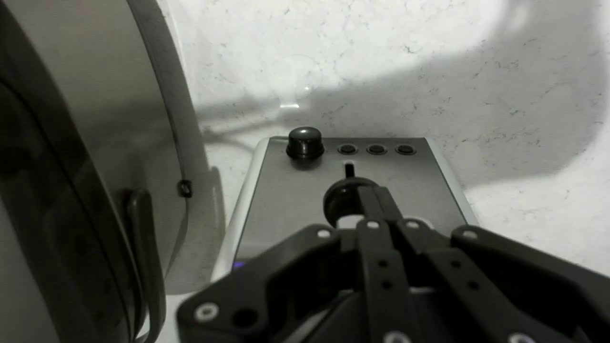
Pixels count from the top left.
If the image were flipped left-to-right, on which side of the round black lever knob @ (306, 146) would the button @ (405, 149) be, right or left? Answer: Left.
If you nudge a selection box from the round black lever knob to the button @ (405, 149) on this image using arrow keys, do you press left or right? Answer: Right.
